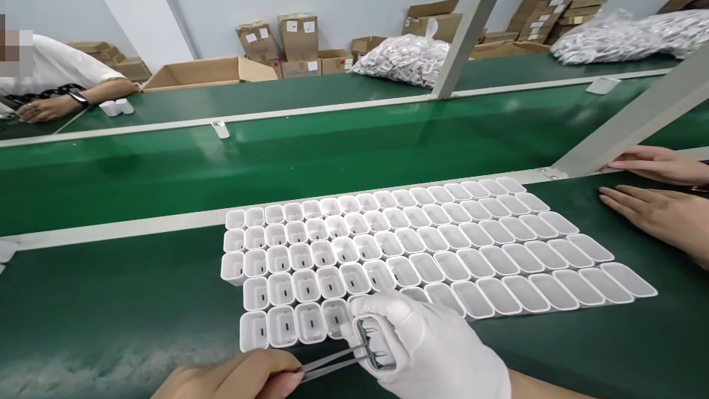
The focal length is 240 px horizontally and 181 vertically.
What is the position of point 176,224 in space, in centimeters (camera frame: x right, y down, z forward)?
(-27.6, 5.4, 32.7)

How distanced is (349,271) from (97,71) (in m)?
1.185

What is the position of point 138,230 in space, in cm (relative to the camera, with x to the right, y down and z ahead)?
(-33.8, 6.6, 32.0)

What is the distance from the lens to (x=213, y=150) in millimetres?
527

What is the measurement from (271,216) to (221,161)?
25.7 centimetres

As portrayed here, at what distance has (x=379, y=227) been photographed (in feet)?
1.240

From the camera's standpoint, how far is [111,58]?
2082 mm

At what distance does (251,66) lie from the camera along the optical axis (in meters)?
1.057

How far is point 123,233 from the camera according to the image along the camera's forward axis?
31.6 centimetres

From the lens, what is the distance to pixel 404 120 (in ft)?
2.170

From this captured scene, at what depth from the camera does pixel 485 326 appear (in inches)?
11.97

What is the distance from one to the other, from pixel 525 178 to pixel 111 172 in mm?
861

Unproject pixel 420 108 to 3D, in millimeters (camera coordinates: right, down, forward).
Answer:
(183, -346, 716)

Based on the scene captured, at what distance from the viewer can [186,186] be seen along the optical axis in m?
0.427

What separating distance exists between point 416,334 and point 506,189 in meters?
0.325

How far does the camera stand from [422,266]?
1.111 ft
